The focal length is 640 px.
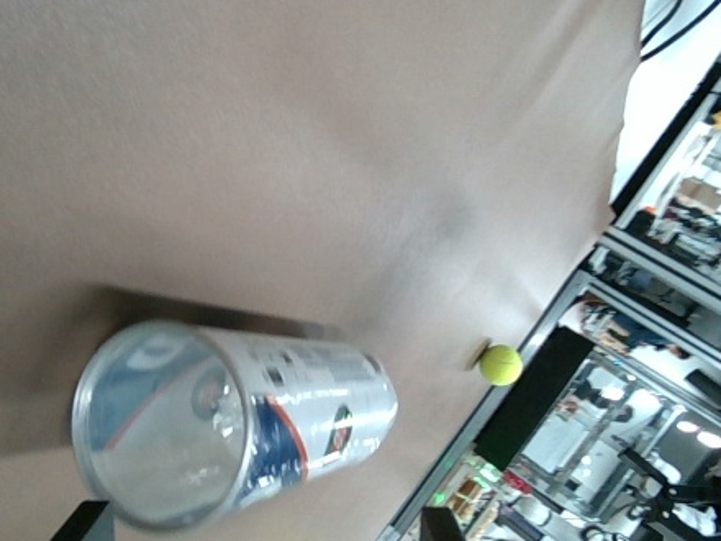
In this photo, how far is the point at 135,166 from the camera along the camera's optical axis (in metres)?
0.193

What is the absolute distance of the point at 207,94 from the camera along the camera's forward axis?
20.3 centimetres

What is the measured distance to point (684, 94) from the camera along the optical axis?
48.13 inches

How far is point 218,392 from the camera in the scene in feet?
0.736

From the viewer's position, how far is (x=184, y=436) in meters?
0.224

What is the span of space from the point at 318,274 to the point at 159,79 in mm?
181

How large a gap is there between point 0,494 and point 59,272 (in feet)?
0.324

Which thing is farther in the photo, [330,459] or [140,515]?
[330,459]

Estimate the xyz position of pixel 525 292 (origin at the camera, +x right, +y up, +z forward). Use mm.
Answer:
(258, -37, 1031)

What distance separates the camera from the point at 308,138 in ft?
0.876

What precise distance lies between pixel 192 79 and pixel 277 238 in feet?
0.352

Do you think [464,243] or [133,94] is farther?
[464,243]

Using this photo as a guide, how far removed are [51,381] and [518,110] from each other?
0.378 m

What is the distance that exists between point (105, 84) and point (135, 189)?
3.9 centimetres

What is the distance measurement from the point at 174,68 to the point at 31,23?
0.048 meters

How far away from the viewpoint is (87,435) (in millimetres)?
223

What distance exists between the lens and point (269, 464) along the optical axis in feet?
0.745

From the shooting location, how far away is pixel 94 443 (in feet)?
0.733

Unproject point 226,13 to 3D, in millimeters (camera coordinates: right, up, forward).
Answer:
(-40, 76, 191)

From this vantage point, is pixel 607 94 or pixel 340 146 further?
pixel 607 94

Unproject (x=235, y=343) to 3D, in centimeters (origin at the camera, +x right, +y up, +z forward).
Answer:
(-4.7, -2.7, 23.5)

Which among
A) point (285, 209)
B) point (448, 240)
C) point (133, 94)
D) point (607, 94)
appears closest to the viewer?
point (133, 94)

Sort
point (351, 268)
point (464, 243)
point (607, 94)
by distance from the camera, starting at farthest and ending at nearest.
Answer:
1. point (607, 94)
2. point (464, 243)
3. point (351, 268)
